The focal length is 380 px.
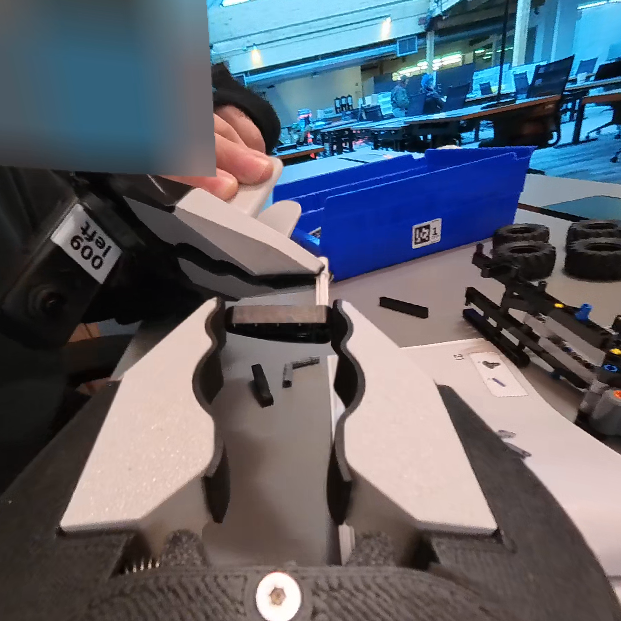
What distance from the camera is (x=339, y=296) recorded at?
43.2 cm

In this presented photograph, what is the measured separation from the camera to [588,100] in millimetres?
2022

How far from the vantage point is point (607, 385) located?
0.671ft

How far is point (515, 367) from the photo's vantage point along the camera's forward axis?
27.8cm

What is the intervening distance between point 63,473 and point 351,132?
563.2 centimetres

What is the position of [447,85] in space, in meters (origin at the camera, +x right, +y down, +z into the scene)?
(1.655, -2.801, 5.127)

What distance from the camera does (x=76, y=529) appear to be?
0.182ft

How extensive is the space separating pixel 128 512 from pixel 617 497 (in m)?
0.18

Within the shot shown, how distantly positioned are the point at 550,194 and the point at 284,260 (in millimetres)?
716

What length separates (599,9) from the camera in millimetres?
5511

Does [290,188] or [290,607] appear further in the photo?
[290,188]

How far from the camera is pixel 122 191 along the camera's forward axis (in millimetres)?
169

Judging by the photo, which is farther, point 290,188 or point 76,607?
point 290,188

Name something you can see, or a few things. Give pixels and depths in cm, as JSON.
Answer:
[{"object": "short black beam", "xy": [278, 315], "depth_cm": 13.5}, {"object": "axle", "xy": [322, 289], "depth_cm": 14.4}, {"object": "blue bin", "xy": [411, 203], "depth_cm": 46.4}]

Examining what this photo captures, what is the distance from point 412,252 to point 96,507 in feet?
1.57

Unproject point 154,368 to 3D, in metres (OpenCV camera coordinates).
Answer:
(-0.041, 0.015, 0.091)

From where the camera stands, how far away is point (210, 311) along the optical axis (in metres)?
0.12
